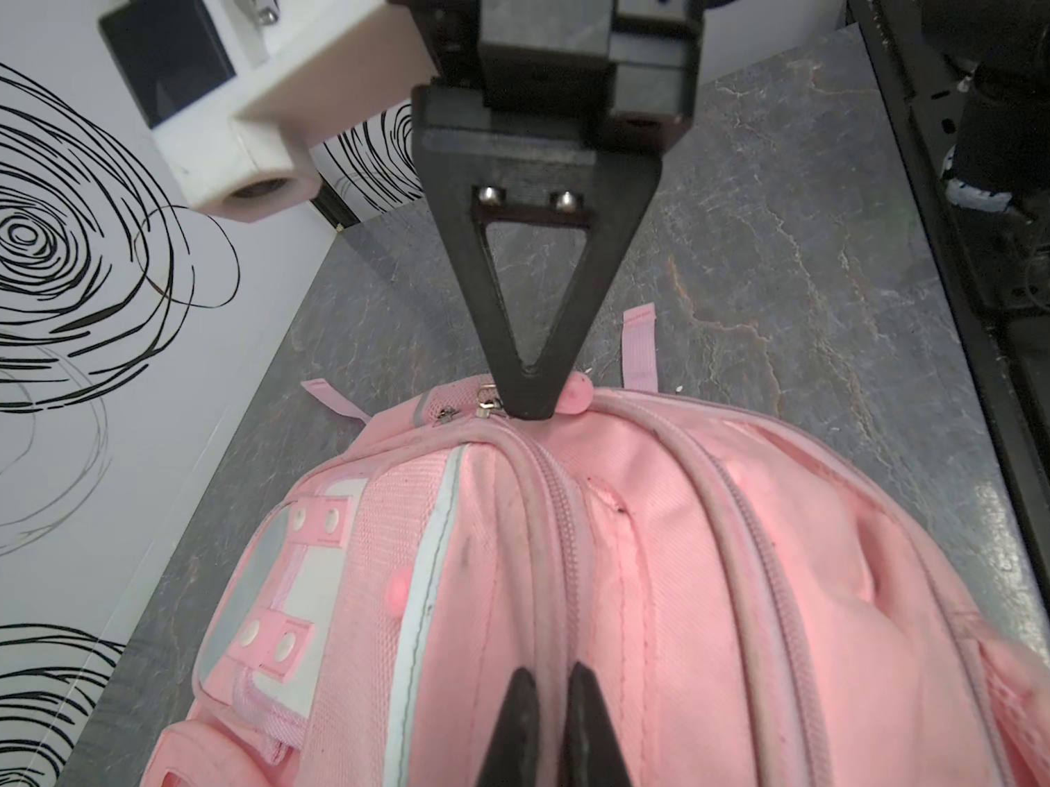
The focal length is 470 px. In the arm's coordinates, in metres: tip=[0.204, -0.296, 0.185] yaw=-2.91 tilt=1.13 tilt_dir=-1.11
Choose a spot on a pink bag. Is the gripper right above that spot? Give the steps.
Pink bag: pixel (593, 643)
Going straight down, the gripper lands at: (551, 693)
Error right in the picture ≈ 0.008 m
Error up in the picture ≈ 0.008 m
Picture right, in the arm's axes = (cos(yaw), sin(yaw)) = (cos(-2.91), sin(-2.91)) = (-0.973, -0.230)
Picture up, in the arm's axes = (-sin(yaw), cos(yaw)) = (0.230, -0.973)
Move = error right * picture right + error up * picture up = 0.008 * (-0.973, -0.230) + 0.008 * (0.230, -0.973) = (-0.006, -0.010) m
New position = tip + move = (0.204, -0.296) + (-0.006, -0.010) = (0.198, -0.306) m
Distance to move = sqrt((-0.006)^2 + (-0.010)^2) = 0.012 m
Lined up (within 0.02 m)? 0.012 < 0.02, so yes
